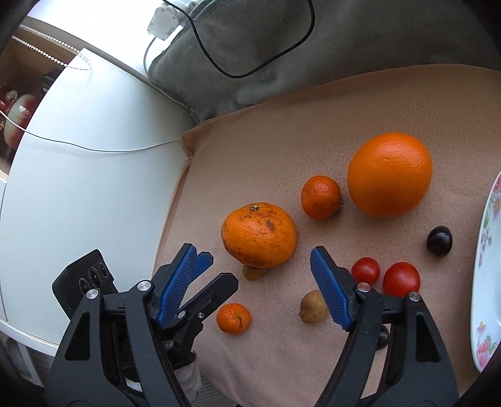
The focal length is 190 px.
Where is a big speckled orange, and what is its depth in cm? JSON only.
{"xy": [259, 239], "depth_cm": 15.8}
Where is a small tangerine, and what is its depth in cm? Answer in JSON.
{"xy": [233, 318], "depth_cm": 16.9}
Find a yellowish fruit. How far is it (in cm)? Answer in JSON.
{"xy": [313, 311], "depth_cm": 13.1}
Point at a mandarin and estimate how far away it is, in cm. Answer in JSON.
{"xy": [320, 196], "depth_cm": 16.3}
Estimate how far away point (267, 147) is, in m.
0.273
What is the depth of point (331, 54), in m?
0.169
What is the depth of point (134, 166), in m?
0.326
